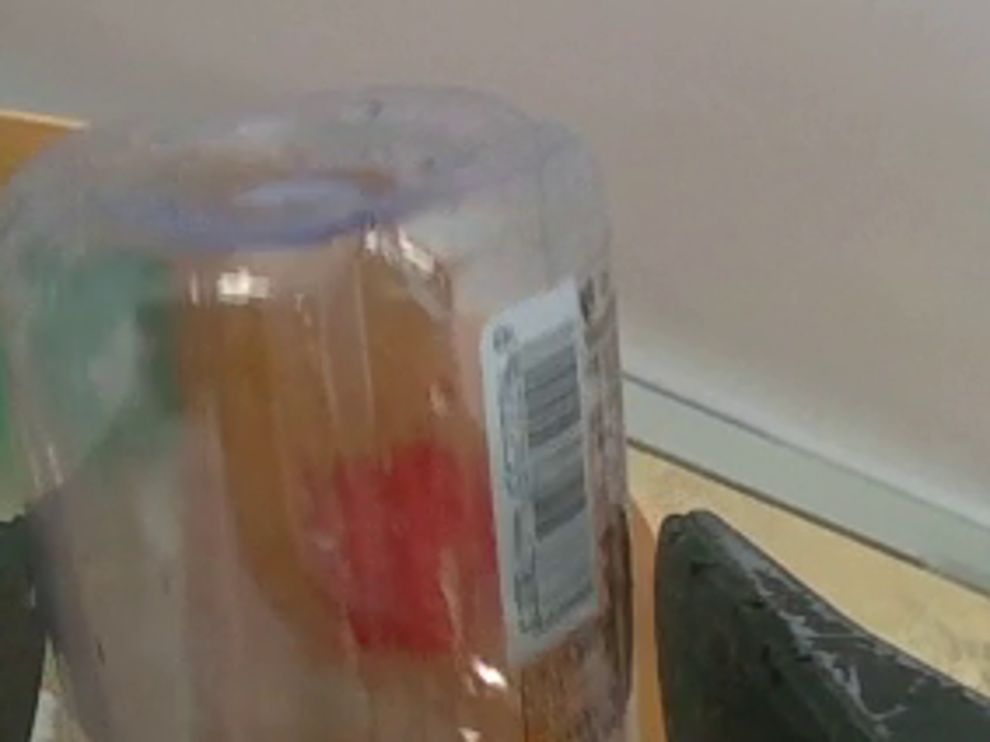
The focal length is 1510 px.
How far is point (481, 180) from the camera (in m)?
0.124
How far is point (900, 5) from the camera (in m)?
0.318
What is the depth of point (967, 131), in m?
0.346
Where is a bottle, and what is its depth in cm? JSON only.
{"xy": [306, 316], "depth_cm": 11.8}
